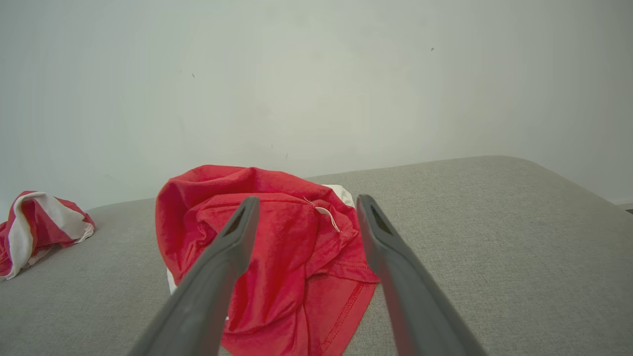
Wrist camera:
Question: Estimate the camera's range to pixel 156,109. Roughly is fine.
Answer: 640 mm

Question: What's the z-distance of pixel 141,166 from the camera? Roughly is fine.
Answer: 713 mm

Question: Give an estimate of the distance between pixel 413,281 and pixel 202,242. Roughly is fine.
Answer: 194 mm

Question: Order pixel 413,281 and pixel 316,147 by distance to the camera: which is closest?
Answer: pixel 413,281

Question: Order pixel 202,242 and pixel 82,150 by distance to the camera: which is closest?
Answer: pixel 202,242

Question: From where this photo was taken, how far away is pixel 235,173? Roughly is fine.
Answer: 241 mm

Question: How far would I have to move to get from pixel 316,147 to pixel 141,166 in a straight line? Roughly is fine.
Answer: 527 mm

